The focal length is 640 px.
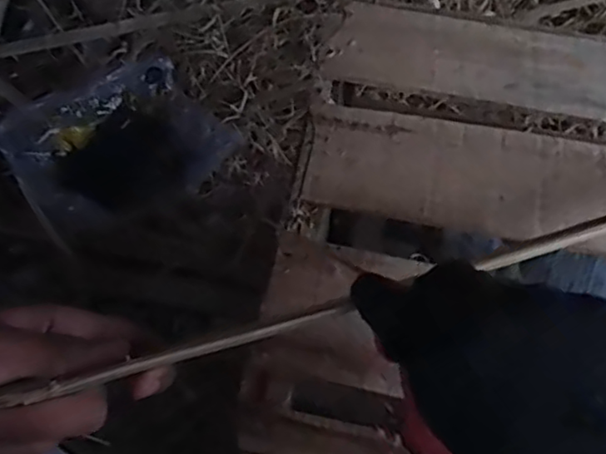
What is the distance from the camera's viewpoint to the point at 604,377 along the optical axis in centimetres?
24.9

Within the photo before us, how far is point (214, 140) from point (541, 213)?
1.790 ft

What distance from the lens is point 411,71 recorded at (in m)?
0.502

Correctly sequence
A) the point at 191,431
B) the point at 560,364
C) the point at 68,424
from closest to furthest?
the point at 560,364 → the point at 68,424 → the point at 191,431

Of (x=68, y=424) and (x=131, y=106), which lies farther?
(x=131, y=106)

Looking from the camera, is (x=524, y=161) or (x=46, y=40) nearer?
(x=524, y=161)

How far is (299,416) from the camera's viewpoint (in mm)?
362

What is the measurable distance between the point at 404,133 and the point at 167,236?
43.6cm

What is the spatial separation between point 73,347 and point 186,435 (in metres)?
0.478

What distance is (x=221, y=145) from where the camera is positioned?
34.82 inches

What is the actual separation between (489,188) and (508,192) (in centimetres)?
1.3

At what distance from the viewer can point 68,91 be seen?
0.906 m

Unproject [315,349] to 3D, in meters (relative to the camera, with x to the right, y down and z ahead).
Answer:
(0.007, 0.071, 0.371)

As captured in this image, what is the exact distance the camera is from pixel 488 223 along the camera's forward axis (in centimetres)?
42.8

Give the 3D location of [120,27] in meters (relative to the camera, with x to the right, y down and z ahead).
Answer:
(-0.284, -0.311, 0.986)

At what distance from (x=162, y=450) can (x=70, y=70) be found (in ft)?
1.958

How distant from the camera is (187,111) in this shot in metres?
0.936

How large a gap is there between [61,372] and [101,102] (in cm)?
70.5

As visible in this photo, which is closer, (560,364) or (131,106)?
(560,364)

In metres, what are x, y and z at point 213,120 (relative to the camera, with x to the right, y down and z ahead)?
(-0.127, -0.152, 0.906)

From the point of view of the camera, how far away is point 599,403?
24.5 centimetres

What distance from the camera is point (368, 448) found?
1.216 ft

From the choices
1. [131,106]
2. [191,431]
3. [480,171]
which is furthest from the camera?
[131,106]
